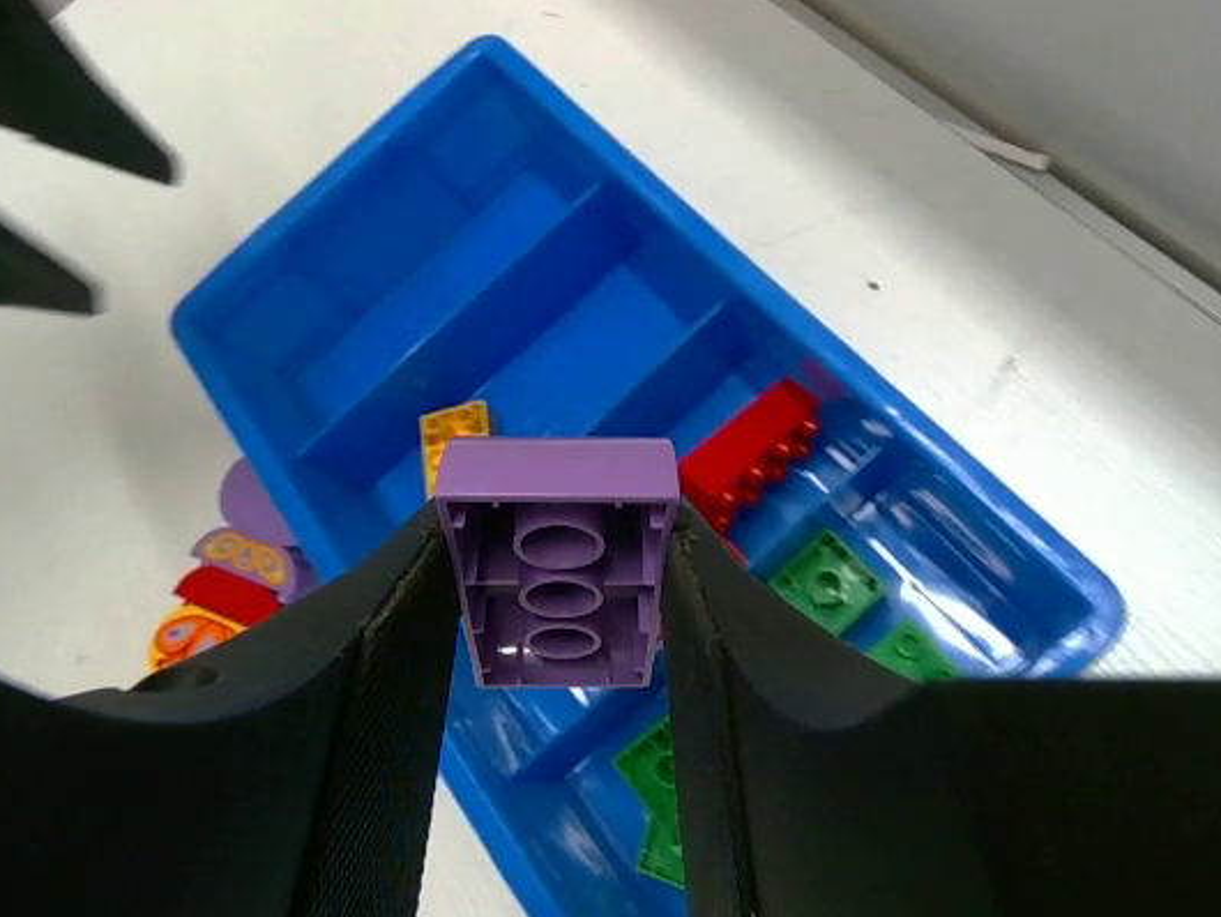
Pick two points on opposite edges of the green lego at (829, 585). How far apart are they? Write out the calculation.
True size: about 3.3 cm
Endpoints: (797, 552), (860, 616)
Apparent size = sqrt((860 - 797)^2 + (616 - 552)^2) = 90 px
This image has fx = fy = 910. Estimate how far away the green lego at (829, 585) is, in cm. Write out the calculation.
Depth = focal length * true size / apparent size = 910 * 3.3 / 90 = 33.4 cm
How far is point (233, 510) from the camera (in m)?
0.43
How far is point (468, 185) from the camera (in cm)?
45.4
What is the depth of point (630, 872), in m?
0.34
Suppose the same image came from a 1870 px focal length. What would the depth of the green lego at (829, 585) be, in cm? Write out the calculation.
Depth = focal length * true size / apparent size = 1870 * 3.3 / 90 = 68.6 cm
